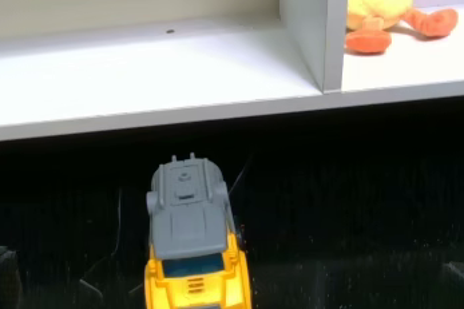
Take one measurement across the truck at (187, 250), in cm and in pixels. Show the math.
Actual span ≈ 4.9 cm
Endpoints: (151, 255), (241, 245)
Span in the image = √((241 − 151)² + (255 − 245)²) = 91 px
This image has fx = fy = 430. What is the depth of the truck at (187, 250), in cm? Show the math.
Distance from the camera = focal length × actual span ÷ span in the image = 430 × 4.9 ÷ 91 = 23.2 cm
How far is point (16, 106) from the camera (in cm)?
32.1
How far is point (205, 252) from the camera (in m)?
0.223
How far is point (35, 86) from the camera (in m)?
0.349
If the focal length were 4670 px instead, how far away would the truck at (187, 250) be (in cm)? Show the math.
Distance from the camera = focal length × actual span ÷ span in the image = 4670 × 4.9 ÷ 91 = 251.5 cm
